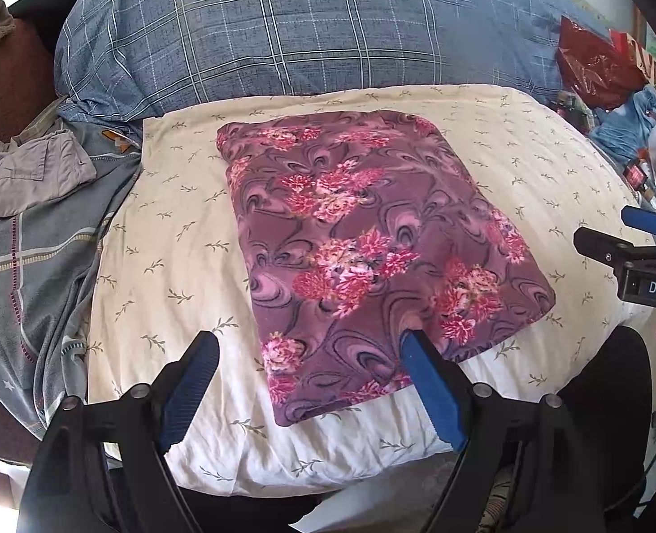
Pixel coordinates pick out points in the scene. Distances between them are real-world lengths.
Prompt: Calculate the distance from pixel column 549, row 238 to pixel column 123, row 364.
Response: ~39.4 centimeters.

Prompt: Pixel column 277, row 364 is how far from the camera?
Response: ~14.8 centimeters.

Prompt: quick check: pixel column 549, row 238 or pixel column 391, row 46 closer to cam?
Response: Pixel column 549, row 238.

Prompt: Pixel column 123, row 364 vs pixel column 192, row 361: is the first one nearer the camera? Write 1 for yes and 0 for no.
Response: 0

Prompt: How far is pixel column 179, row 211 from me, looking through this camera?
Response: ~26.6 centimeters.

